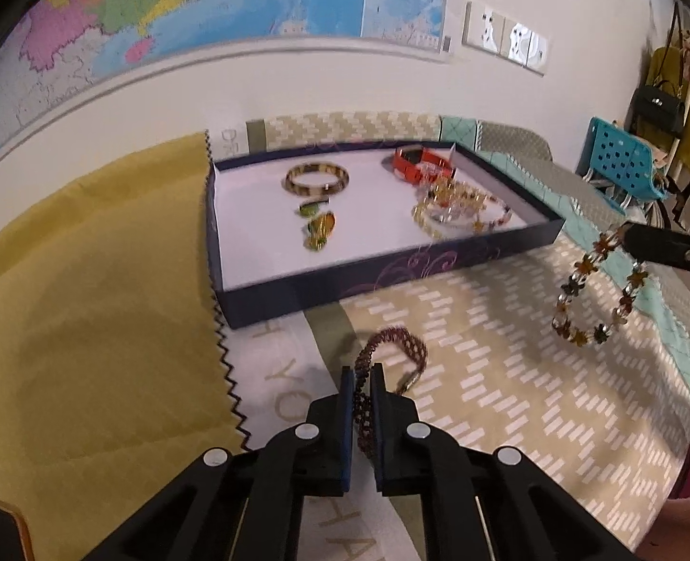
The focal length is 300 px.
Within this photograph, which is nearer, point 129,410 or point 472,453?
point 472,453

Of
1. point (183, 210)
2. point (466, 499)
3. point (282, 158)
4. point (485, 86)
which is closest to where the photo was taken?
point (466, 499)

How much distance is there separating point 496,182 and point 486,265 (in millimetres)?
147

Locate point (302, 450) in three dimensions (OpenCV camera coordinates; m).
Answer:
(-0.012, 0.046, 0.070)

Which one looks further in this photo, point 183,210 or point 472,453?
point 183,210

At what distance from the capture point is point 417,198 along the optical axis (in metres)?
0.267

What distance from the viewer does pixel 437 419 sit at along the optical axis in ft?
0.409

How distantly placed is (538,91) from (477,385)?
0.648 meters

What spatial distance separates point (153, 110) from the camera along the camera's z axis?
254mm

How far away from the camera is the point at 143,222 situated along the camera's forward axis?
237mm

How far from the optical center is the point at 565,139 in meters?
0.557

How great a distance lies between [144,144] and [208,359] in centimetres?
30.9

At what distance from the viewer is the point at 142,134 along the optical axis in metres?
0.266

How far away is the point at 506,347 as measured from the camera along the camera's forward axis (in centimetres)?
15.5

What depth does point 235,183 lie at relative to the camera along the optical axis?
268 millimetres

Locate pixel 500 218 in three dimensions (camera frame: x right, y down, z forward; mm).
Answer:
(150, -62, 253)

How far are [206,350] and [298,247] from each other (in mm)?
96
